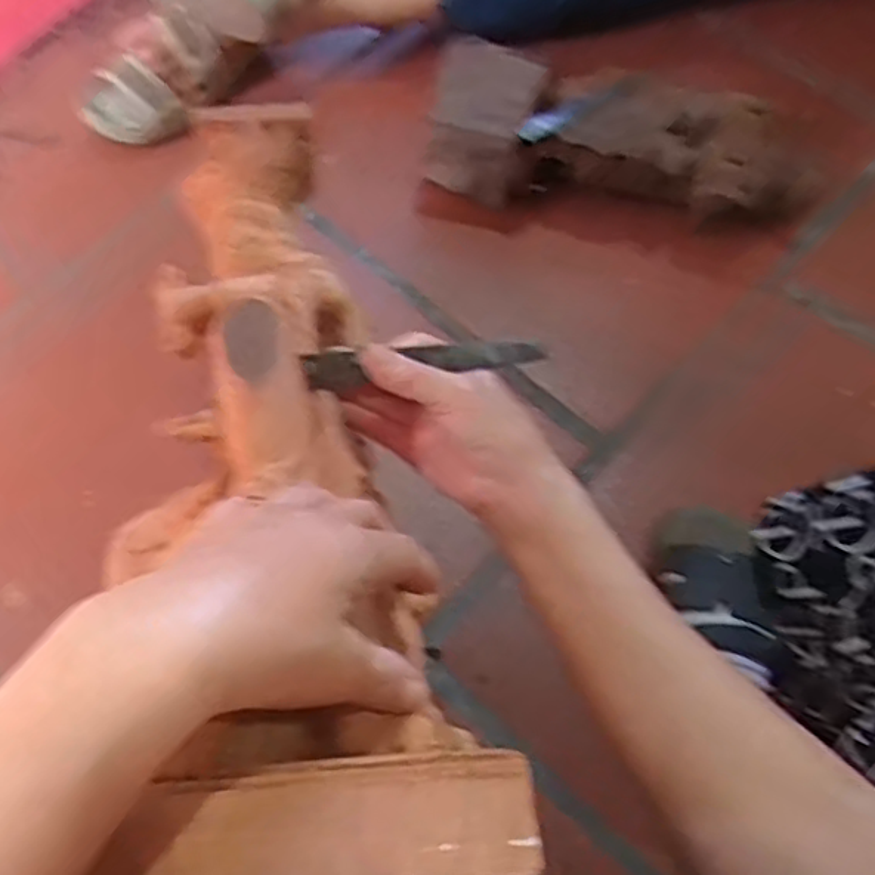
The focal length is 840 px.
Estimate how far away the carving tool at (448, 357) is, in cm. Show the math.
Edge pixels: (302, 372), (547, 357)
True size parallel to the image plane ≈ 13.9 cm
Apparent size = √((547 - 302)² + (372 - 357)²) = 245 px
Depth = focal length × true size / apparent size = 840 × 13.9 / 245 = 47.7 cm
